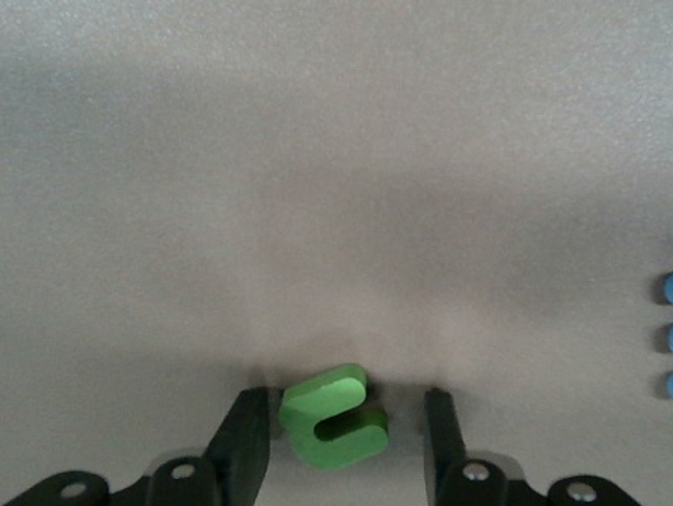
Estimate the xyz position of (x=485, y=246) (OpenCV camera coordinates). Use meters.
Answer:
(0.037, -0.002, 0.144)

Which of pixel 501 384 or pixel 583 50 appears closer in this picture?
pixel 583 50

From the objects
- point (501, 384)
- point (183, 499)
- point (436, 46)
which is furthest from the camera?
point (501, 384)

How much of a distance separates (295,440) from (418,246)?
2.31 inches

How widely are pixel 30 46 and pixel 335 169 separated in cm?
7.6

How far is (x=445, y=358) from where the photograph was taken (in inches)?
5.98

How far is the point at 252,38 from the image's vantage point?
0.442ft

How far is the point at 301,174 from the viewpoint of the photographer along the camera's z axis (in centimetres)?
14.2

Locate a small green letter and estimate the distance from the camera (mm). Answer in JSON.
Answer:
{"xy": [332, 416], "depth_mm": 158}

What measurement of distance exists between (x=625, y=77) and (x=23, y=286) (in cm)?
15.7

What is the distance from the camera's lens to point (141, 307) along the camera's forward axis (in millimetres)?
154

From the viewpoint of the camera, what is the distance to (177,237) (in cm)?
14.8

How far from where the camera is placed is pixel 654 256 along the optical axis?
14.1 cm

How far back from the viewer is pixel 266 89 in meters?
0.137

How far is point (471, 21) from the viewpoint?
130mm

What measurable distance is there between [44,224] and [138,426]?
5.8cm

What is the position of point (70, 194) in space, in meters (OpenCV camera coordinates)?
(-0.065, -0.015, 0.147)

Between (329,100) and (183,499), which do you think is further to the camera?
(329,100)
